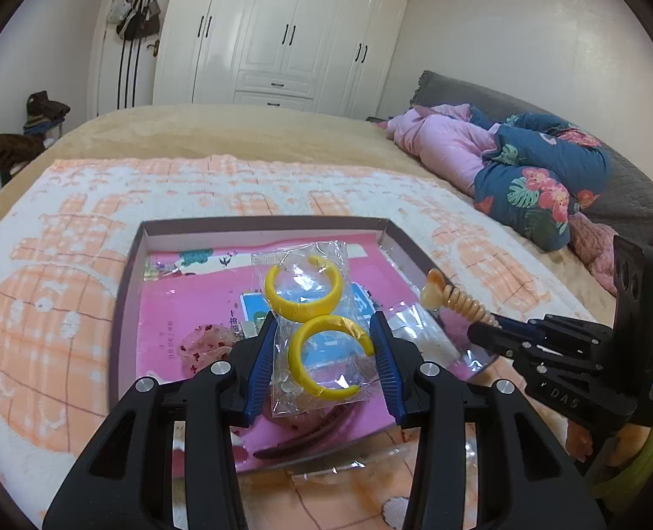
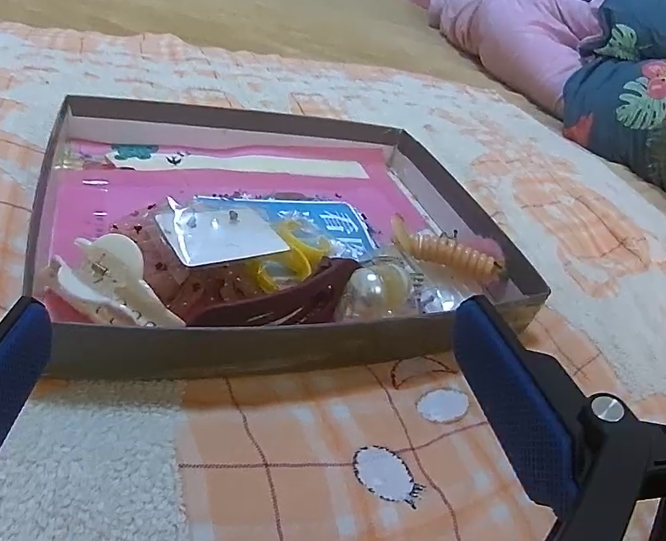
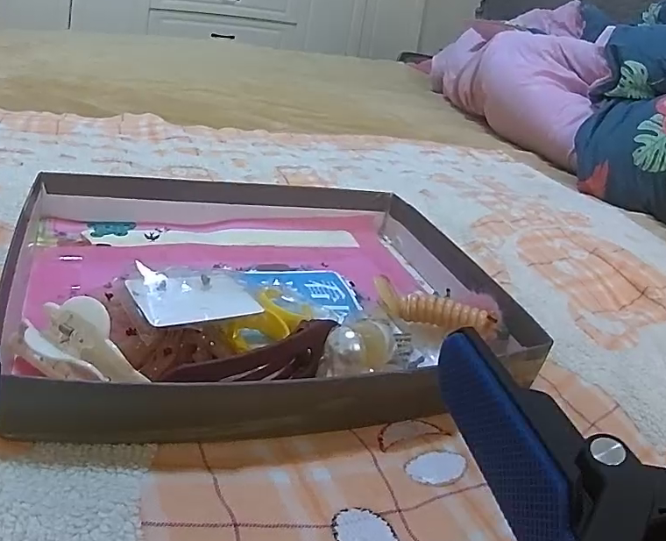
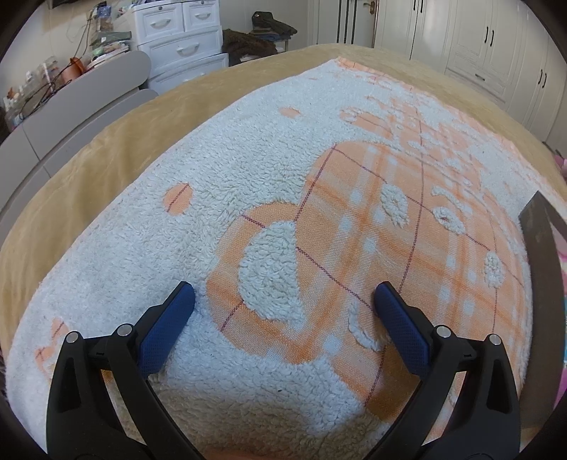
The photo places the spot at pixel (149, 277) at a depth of 0.093 meters.
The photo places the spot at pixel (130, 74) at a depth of 0.563 meters.
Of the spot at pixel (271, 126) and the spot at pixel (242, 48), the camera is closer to the spot at pixel (271, 126).
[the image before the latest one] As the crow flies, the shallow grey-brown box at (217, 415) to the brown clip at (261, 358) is 0.037 meters.
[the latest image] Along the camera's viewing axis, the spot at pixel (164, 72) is 0.746 meters out.
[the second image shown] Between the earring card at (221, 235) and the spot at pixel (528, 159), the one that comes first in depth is the earring card at (221, 235).
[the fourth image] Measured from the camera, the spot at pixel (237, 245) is 0.108 meters away.
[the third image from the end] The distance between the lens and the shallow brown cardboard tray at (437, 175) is 0.415 meters.
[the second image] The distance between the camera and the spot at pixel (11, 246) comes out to 0.237 meters.
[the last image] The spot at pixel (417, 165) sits 0.154 meters from the camera.
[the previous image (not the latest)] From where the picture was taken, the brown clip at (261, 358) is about 0.250 meters away.
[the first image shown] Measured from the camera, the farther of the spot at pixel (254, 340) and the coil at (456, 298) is the coil at (456, 298).
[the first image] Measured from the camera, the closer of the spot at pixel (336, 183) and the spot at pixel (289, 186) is the spot at pixel (289, 186).
